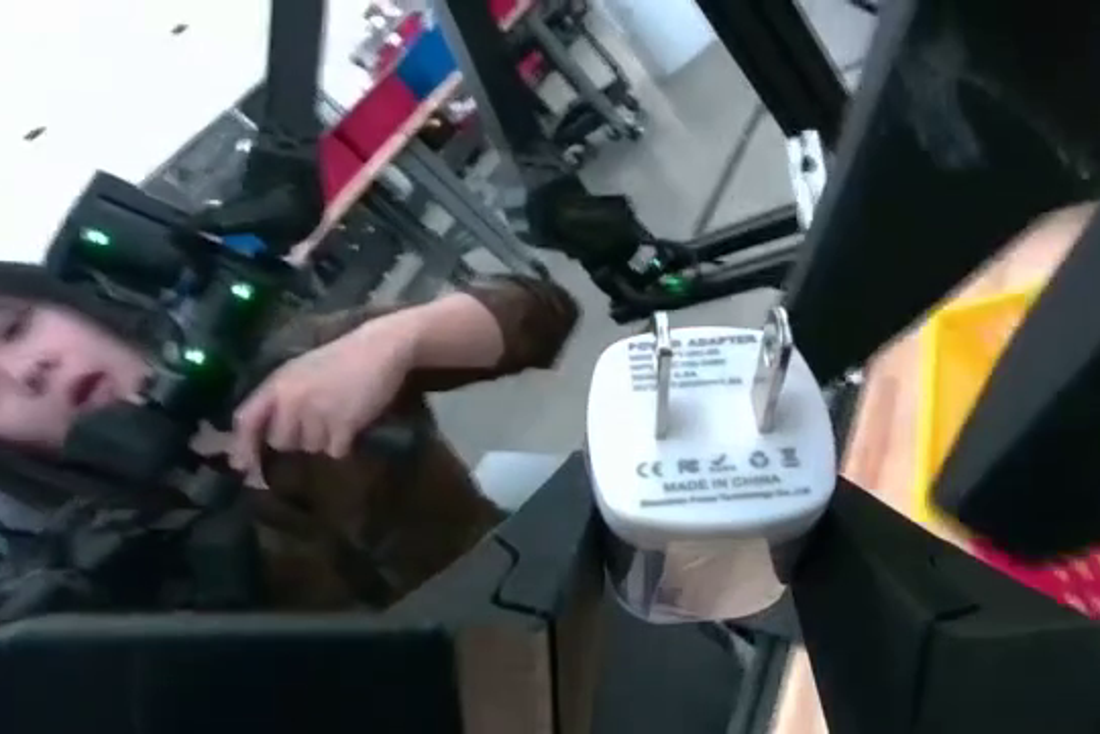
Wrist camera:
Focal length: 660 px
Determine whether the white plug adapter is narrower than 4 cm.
Yes
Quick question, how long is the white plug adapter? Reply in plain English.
It comes to about 4.3 cm.
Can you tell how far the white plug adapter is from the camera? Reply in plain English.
7.9 cm from the camera.
